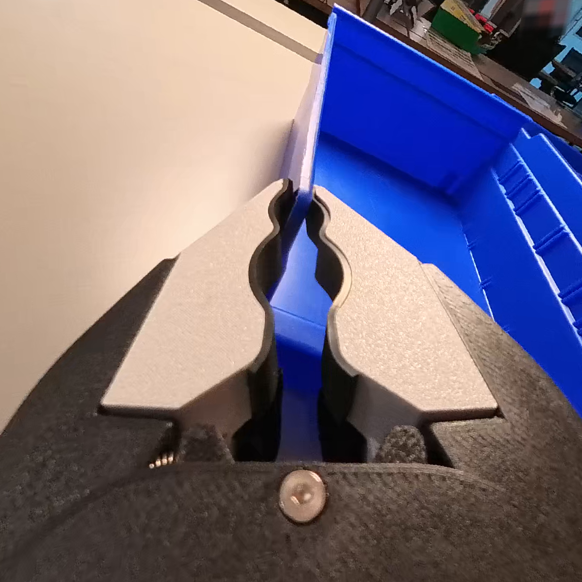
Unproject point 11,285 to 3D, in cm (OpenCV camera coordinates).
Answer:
(-11.4, -0.5, 16.9)

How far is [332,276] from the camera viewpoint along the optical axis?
103 millimetres

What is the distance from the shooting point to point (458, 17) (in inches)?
69.42

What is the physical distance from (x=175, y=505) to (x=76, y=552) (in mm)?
11

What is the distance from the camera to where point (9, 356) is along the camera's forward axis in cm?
15.6

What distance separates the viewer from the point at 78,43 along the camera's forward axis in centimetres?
28.0

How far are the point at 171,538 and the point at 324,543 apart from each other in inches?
0.71

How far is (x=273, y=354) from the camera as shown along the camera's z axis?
0.084m

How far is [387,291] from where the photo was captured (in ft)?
0.294

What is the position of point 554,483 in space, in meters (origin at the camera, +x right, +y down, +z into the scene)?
(0.038, 0.026, 0.061)

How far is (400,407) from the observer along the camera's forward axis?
2.75 inches

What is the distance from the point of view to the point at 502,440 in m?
0.065

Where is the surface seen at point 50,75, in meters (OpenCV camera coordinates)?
(-0.160, -0.146, 0.248)

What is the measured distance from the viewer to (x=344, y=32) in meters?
0.300
